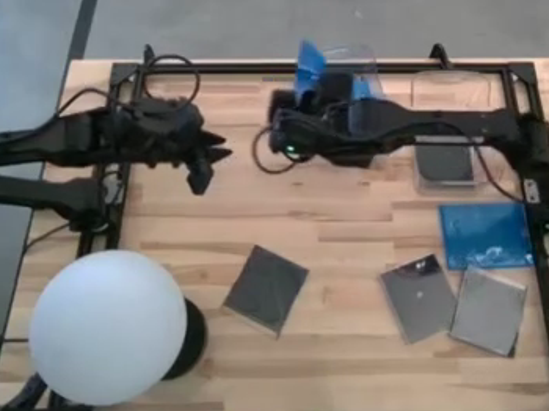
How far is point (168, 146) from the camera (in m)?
0.793
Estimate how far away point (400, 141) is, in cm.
66.3
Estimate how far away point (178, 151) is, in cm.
80.5
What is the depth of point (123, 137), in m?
0.718
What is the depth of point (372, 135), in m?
0.658
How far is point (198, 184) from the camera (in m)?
0.781
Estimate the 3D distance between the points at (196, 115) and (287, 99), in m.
0.145
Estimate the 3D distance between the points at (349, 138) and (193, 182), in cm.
26.9
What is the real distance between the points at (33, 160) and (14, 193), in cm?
14.8
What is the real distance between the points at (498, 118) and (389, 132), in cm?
14.8
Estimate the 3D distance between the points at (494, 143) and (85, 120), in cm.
57.6
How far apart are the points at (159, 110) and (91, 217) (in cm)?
31.9
